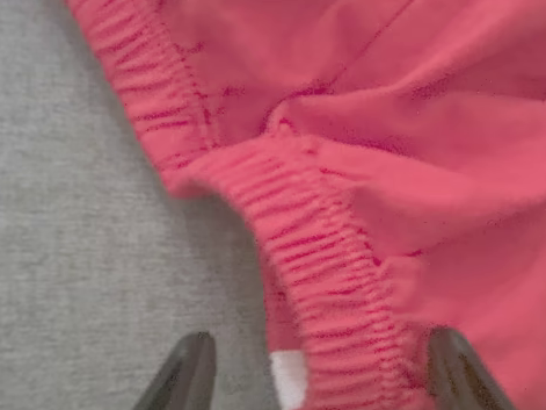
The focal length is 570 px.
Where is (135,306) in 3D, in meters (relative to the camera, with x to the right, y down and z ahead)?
(-0.029, 0.022, 0.122)

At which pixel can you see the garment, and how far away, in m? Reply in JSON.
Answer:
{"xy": [503, 122], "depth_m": 0.130}

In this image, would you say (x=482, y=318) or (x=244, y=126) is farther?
(x=244, y=126)

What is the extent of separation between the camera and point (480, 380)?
0.281 ft

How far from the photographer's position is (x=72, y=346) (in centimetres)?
11.4

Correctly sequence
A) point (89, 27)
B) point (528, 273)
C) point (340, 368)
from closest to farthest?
point (340, 368) → point (528, 273) → point (89, 27)

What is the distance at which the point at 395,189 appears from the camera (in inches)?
4.37

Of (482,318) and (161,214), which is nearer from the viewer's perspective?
(482,318)

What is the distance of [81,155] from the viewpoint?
0.139 m

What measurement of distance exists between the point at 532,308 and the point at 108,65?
0.360 ft

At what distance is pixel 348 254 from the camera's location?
0.104 metres

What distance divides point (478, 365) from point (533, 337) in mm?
34

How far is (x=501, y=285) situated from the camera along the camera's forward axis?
0.119 metres

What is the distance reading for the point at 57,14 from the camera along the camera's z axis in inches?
6.49

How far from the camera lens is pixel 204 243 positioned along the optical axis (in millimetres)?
134

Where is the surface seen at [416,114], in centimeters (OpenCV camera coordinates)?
(3.2, -2.0, 12.7)

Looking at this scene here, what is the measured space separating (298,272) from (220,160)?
32 mm
